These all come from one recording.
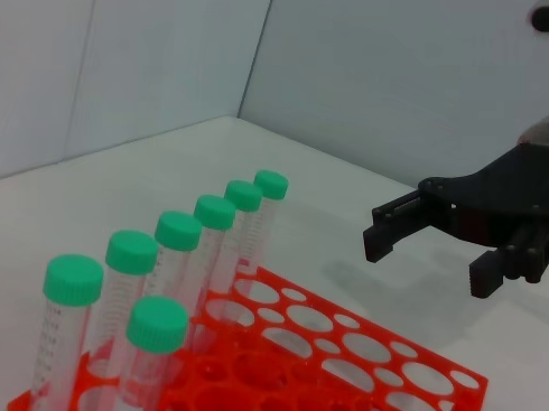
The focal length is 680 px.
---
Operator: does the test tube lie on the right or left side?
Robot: Left.
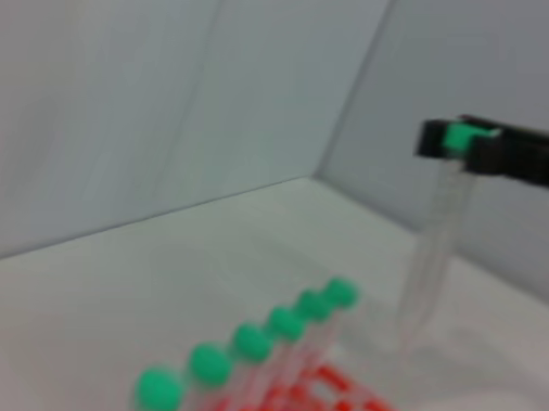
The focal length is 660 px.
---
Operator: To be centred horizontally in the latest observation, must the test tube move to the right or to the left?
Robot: Right.
